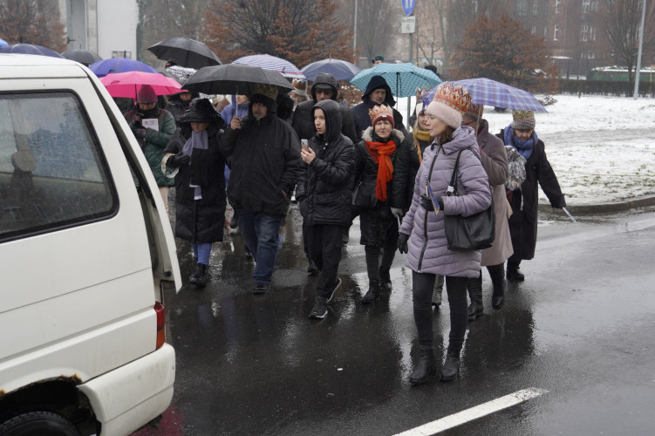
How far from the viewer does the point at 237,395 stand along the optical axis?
17.2 ft

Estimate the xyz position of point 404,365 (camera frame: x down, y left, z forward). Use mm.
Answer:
(1092, -567, 5820)

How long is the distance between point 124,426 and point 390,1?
54761 mm

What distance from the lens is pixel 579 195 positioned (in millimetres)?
12493

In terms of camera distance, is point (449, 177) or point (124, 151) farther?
point (449, 177)

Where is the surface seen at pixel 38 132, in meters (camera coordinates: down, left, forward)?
(-0.36, 1.23, 3.37)

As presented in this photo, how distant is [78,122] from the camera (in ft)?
11.6

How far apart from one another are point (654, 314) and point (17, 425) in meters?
5.67

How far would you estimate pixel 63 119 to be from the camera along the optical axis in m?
3.47

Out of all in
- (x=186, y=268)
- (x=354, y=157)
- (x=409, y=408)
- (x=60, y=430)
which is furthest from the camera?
(x=186, y=268)

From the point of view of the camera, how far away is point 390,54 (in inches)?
2736

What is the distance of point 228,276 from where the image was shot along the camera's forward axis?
8286 millimetres

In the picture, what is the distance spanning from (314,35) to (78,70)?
60.3ft

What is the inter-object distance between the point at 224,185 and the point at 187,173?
0.38m

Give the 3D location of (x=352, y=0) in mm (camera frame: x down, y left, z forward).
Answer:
(-14754, -1717, 53650)

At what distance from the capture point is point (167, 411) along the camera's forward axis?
197 inches

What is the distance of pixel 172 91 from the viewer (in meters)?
9.56

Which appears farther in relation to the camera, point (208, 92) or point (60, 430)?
point (208, 92)

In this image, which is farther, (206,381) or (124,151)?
(206,381)

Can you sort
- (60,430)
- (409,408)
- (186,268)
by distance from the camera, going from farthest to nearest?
(186,268), (409,408), (60,430)

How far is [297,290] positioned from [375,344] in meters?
1.67

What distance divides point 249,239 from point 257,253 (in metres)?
0.27

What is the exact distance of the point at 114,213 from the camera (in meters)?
3.57
